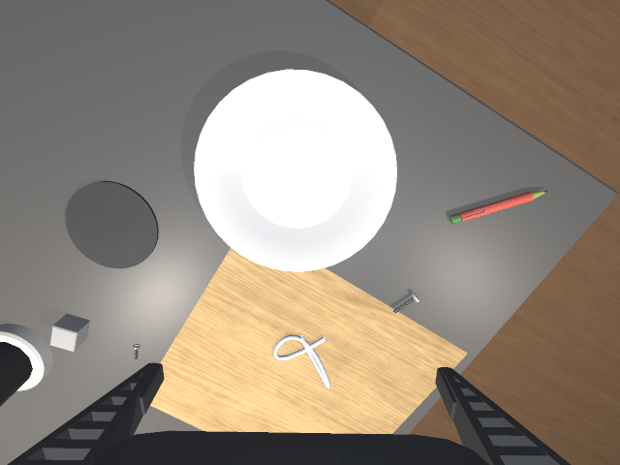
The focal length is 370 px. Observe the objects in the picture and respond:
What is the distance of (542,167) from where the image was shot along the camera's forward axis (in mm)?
396

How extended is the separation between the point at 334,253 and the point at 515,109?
0.891 m

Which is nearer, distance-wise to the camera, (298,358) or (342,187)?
(342,187)

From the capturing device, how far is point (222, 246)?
43.1 cm

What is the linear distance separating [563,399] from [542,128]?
980 millimetres

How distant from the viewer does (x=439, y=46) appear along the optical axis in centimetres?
97.4

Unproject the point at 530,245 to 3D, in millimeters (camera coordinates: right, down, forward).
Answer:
(252, 15, 425)

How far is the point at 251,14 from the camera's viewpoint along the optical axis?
1.158 feet

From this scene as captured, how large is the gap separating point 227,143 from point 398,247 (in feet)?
0.725

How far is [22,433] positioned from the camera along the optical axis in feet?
1.733

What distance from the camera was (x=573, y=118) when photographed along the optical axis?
1027 mm

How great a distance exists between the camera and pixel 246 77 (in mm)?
371

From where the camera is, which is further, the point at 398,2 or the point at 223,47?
the point at 398,2

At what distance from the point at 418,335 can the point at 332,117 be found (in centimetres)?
28.5

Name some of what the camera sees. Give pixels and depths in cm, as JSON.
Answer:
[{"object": "pen", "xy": [495, 206], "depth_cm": 40.0}, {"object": "cube", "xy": [70, 332], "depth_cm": 43.8}, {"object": "bolt", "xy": [407, 303], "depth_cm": 44.3}, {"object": "coaster", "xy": [111, 225], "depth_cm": 42.0}, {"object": "plate", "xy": [295, 170], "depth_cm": 39.7}]

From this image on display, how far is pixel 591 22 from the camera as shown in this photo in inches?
37.42

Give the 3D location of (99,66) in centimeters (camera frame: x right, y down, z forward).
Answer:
(-21.0, -16.5, 37.0)

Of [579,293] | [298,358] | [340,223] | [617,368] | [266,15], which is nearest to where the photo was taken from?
[266,15]
